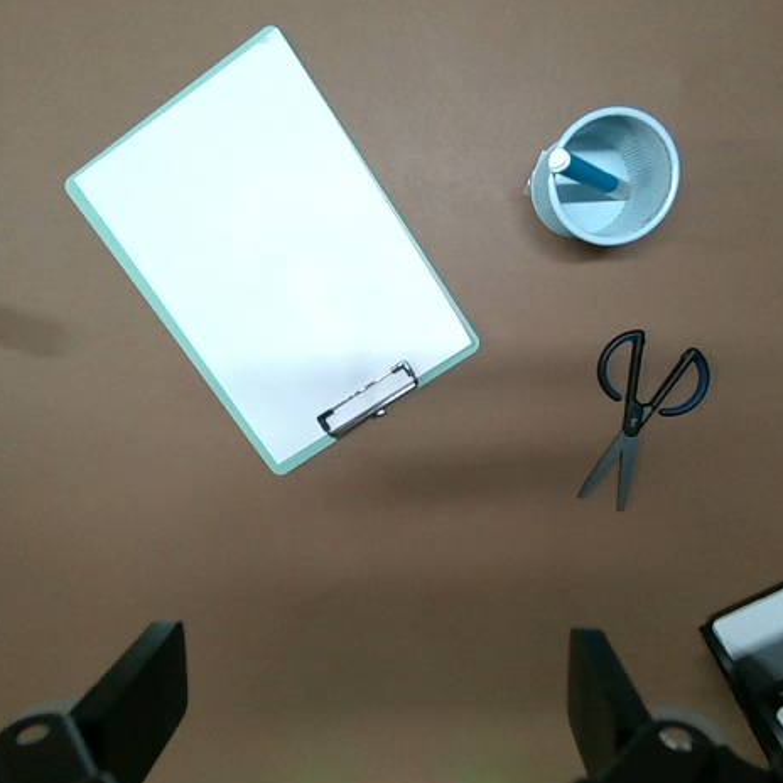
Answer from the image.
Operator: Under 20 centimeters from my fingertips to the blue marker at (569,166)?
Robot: no
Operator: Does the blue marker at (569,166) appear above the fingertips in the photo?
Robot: yes
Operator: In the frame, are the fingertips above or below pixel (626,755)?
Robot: above
